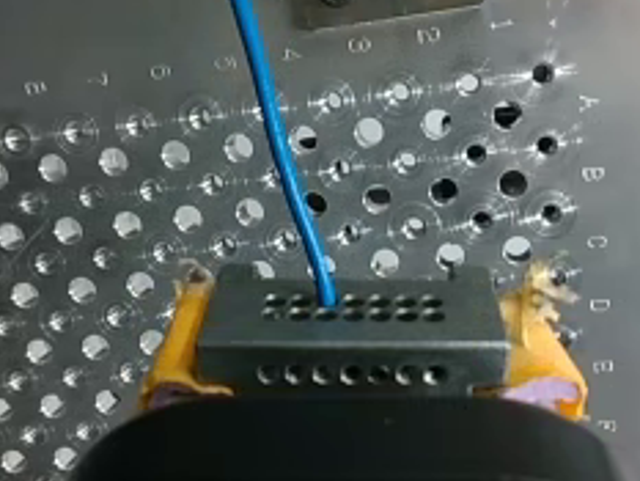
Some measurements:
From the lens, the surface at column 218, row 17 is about 24.6 centimetres away.
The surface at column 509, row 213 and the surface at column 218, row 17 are 10.4 centimetres apart.
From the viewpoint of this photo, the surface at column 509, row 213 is 24.6 centimetres away.
